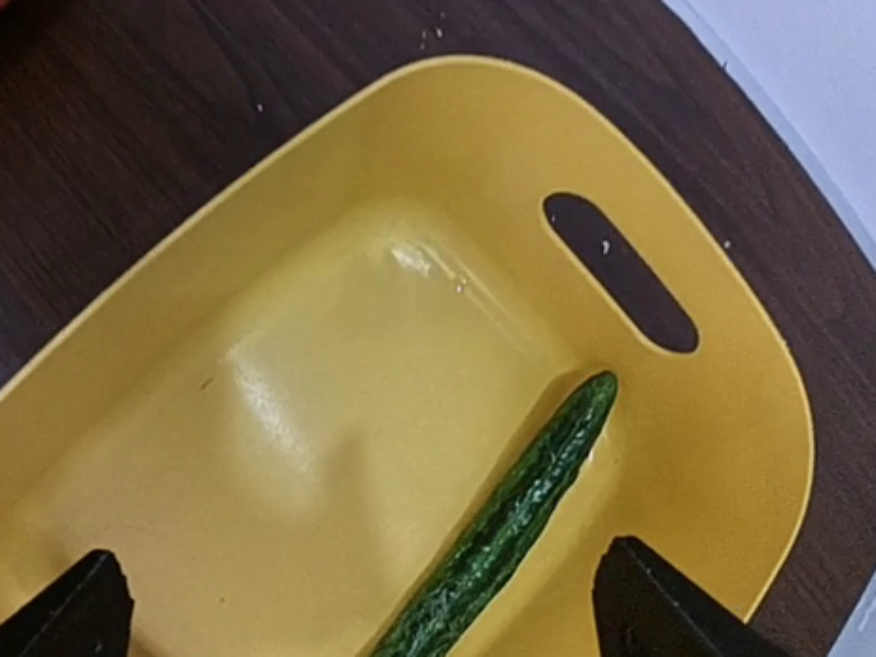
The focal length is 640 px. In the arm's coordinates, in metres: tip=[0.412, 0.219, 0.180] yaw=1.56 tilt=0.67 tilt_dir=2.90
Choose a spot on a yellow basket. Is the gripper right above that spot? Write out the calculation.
Yellow basket: pixel (277, 417)
Where the gripper would land: (288, 468)
Gap right in the picture ≈ -0.005 m
Gap up in the picture ≈ 0.022 m
Picture right, in the arm's axes = (cos(yaw), sin(yaw)) = (cos(1.56), sin(1.56)) = (0.011, 1.000)
Picture up, in the arm's axes = (-sin(yaw), cos(yaw)) = (-1.000, 0.011)
Move = gap right × picture right + gap up × picture up = -0.005 × (0.011, 1.000) + 0.022 × (-1.000, 0.011) = (-0.022, -0.005) m
Target = tip + move = (0.412, 0.219) + (-0.022, -0.005) = (0.390, 0.214) m
Length of the move = √((-0.022)² + (-0.005)²) = 0.023 m
Lined up (within 0.02 m)? 0.023 ≥ 0.02, so no
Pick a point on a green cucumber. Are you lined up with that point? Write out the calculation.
Green cucumber: pixel (490, 548)
Where the gripper would land: (288, 468)
Gap right in the picture ≈ 0.079 m
Gap up in the picture ≈ -0.035 m
Picture right, in the arm's axes = (cos(yaw), sin(yaw)) = (cos(1.56), sin(1.56)) = (0.011, 1.000)
Picture up, in the arm's axes = (-sin(yaw), cos(yaw)) = (-1.000, 0.011)
Move = gap right × picture right + gap up × picture up = 0.079 × (0.011, 1.000) + (-0.035) × (-1.000, 0.011) = (0.036, 0.079) m
Target = tip + move = (0.412, 0.219) + (0.036, 0.079) = (0.448, 0.298) m
Length of the move = √(0.036² + 0.079²) = 0.087 m
Lined up (within 0.02 m)? 0.087 ≥ 0.02, so no
